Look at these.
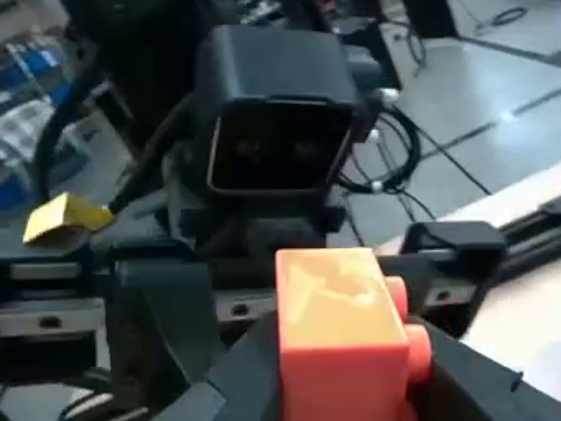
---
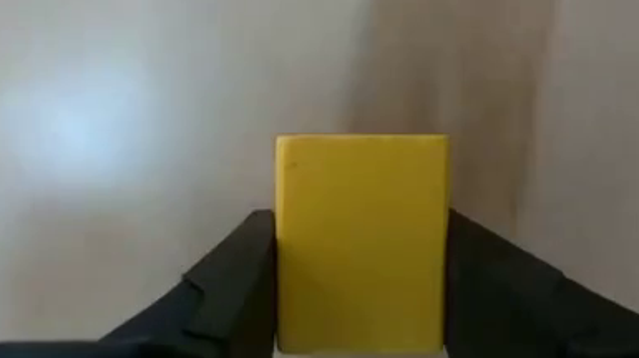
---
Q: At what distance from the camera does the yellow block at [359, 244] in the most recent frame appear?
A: approx. 0.093 metres
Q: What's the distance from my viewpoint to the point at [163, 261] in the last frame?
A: approx. 0.117 metres
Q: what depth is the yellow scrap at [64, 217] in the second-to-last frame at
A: approx. 0.165 metres
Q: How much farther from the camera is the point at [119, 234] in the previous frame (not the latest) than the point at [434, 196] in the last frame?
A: 0.079 metres
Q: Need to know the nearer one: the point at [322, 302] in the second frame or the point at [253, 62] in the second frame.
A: the point at [322, 302] in the second frame
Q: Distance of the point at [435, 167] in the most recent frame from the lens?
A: approx. 0.093 metres
